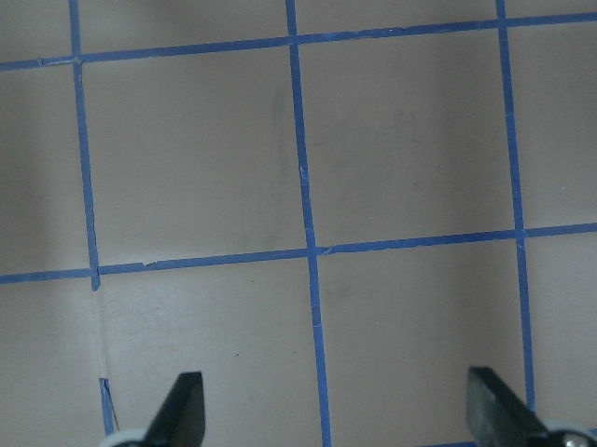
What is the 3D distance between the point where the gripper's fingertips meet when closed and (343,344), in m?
0.347

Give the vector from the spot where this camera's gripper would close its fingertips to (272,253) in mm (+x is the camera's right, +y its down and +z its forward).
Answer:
(-43, -23, 332)

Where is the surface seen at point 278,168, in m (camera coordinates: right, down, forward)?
(-0.025, -0.063, 0.490)

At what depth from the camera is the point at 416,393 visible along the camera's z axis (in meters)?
0.498

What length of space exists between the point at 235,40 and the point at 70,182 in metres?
0.244

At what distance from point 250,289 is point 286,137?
6.96 inches

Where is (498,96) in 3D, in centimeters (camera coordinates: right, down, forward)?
(22.4, -14.4, 49.0)

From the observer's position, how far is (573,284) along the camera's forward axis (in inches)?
19.57

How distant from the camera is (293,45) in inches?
19.17

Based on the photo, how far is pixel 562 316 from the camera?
498mm

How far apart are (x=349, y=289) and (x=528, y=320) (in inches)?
8.25

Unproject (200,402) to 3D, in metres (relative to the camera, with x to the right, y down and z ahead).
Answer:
(-0.033, 0.058, 0.140)

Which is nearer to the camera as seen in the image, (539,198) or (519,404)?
(519,404)

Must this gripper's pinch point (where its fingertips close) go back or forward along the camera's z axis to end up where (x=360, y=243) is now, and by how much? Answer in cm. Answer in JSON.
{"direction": "forward", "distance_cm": 33.3}

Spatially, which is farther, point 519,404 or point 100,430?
point 100,430

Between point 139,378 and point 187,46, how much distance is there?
0.380 meters

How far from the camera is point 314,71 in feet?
1.599

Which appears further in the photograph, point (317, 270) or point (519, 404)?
point (317, 270)

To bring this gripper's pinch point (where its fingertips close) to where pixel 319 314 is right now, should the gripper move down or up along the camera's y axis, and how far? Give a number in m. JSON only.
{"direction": "down", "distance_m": 0.046}

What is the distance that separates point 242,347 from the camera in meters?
0.494

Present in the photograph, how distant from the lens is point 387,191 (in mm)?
492

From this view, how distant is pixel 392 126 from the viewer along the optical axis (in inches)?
19.29

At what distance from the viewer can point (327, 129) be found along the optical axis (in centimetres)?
48.9

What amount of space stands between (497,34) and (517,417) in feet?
1.604

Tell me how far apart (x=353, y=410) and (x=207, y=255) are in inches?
9.58
